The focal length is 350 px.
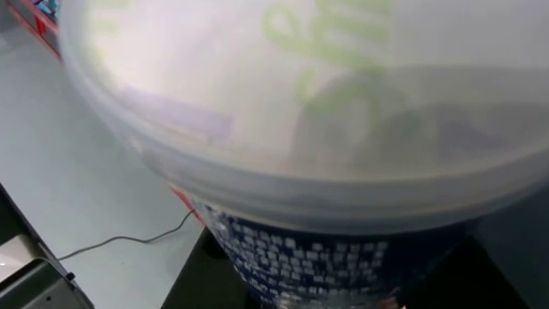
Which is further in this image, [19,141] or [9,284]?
[19,141]

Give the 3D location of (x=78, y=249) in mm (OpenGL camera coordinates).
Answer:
(-722, -354, -1347)

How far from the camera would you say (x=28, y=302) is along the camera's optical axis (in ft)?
1.346

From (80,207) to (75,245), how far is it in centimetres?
15.6

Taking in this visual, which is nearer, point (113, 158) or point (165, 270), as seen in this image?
point (165, 270)

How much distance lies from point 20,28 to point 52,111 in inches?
30.22

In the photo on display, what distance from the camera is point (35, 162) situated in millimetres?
1604

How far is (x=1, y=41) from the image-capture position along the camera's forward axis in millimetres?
2113

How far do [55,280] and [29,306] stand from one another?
34 mm

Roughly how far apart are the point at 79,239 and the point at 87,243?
0.124 ft

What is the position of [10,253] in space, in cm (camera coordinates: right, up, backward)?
(-30.4, -11.5, -42.5)

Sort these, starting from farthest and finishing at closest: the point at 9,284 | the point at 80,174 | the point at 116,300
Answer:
the point at 80,174
the point at 116,300
the point at 9,284

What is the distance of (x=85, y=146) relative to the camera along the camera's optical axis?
1610 mm

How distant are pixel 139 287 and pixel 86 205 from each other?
1.420ft

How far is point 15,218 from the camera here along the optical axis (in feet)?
1.510

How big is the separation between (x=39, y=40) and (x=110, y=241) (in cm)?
138.1

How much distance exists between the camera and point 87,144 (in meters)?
1.612

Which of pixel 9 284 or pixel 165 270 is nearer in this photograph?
pixel 9 284

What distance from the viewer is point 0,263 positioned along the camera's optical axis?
16.44 inches

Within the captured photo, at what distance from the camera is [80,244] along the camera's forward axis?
1356 millimetres

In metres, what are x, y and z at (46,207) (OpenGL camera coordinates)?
(-0.909, -0.215, -1.471)

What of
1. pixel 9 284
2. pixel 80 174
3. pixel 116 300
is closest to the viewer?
pixel 9 284

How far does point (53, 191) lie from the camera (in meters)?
1.505
